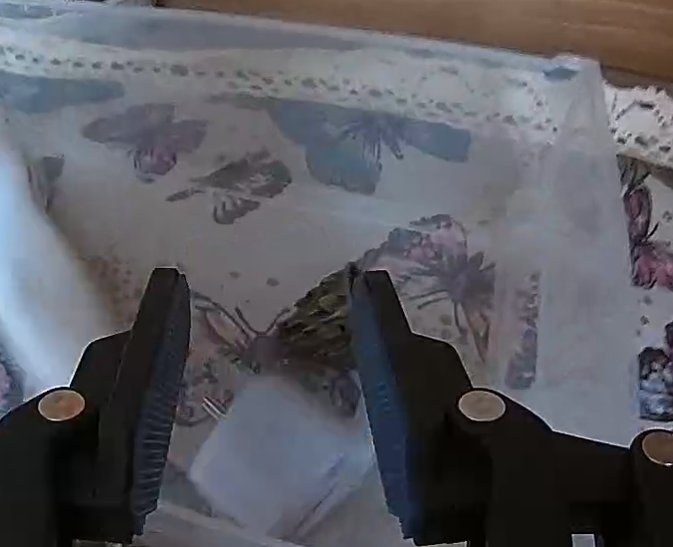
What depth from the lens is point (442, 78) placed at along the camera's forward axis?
0.269 meters

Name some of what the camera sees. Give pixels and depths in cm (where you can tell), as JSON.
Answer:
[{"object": "white bottle", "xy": [14, 259], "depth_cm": 18.0}, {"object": "clear plastic box", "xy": [591, 179]}]

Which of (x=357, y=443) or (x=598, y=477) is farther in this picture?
(x=357, y=443)

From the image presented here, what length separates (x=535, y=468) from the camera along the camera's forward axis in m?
0.074

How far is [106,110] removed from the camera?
272 millimetres

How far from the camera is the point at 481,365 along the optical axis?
0.649 feet

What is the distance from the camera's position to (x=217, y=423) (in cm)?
18.2

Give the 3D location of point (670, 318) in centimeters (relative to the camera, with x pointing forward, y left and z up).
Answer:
(20.5, -12.4, -2.2)

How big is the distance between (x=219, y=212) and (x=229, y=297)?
1.59 inches

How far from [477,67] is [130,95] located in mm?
167

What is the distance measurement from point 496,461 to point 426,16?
0.991ft

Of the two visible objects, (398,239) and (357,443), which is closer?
(357,443)

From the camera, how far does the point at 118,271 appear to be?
0.215m

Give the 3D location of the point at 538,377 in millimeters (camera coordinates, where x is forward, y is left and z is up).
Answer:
(194, -66, -36)

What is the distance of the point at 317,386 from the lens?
0.629 ft

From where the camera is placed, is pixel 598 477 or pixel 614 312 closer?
pixel 598 477

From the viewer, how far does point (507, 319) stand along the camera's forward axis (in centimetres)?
20.8

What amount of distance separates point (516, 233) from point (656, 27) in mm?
176
